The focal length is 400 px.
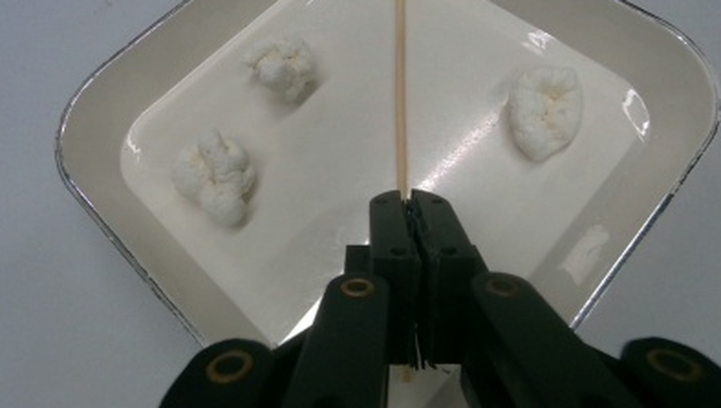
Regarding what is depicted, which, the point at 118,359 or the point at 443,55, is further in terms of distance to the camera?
the point at 443,55

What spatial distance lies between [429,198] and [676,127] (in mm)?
80

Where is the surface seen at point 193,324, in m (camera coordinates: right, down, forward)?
(-0.041, 0.029, 0.097)

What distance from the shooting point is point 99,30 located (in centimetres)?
15.8

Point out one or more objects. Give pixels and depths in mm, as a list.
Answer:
- white square tray (94, 119): 125 mm
- thin wooden skewer (401, 92): 133 mm

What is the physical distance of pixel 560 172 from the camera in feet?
0.387

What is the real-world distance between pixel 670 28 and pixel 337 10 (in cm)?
10.7

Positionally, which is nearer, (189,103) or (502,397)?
(502,397)

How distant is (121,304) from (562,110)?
14.2 cm

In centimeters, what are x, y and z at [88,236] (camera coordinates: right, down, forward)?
(-8.6, 1.0, 12.6)

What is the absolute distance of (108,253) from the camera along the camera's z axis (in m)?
0.124

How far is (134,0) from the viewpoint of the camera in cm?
16.2

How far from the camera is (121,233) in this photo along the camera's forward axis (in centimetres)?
10.7

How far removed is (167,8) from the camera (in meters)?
0.159

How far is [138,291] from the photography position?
11.9 cm

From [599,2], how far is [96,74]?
158 mm

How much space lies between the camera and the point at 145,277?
0.329 ft

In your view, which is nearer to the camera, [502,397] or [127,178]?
[502,397]
